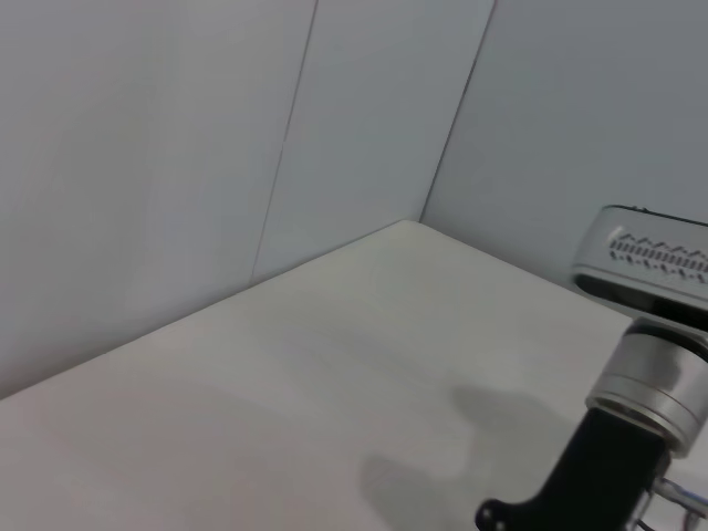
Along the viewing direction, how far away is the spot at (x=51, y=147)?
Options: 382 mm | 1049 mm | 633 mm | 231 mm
382 mm
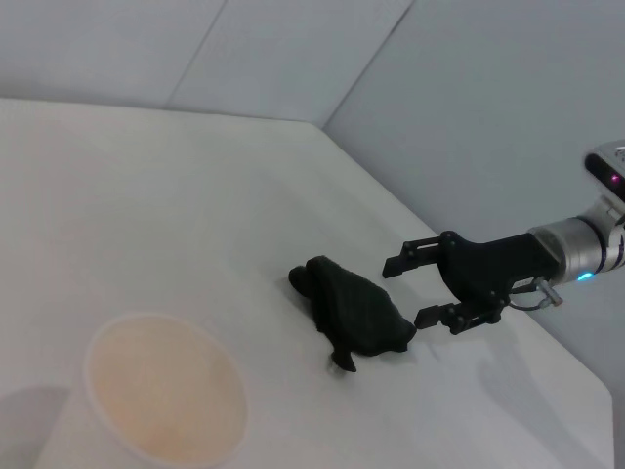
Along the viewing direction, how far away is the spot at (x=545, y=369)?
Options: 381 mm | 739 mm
739 mm
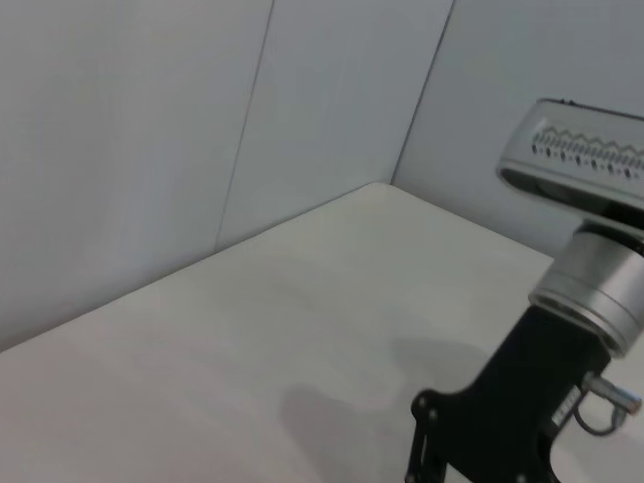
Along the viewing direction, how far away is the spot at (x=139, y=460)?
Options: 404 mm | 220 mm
404 mm
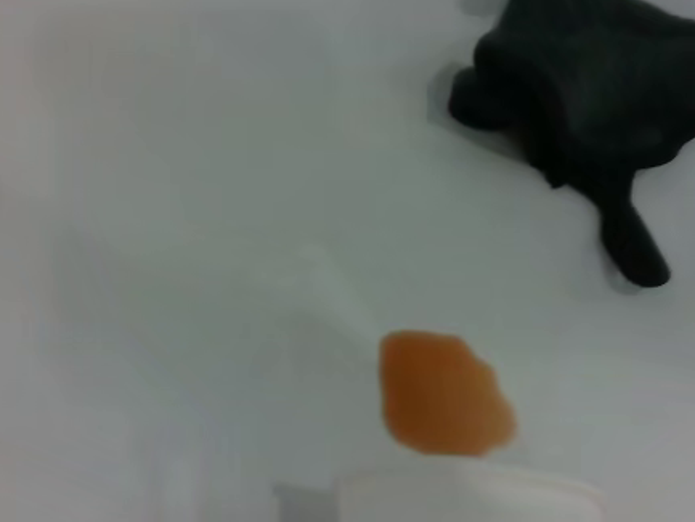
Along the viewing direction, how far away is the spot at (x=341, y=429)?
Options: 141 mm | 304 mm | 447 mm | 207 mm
304 mm
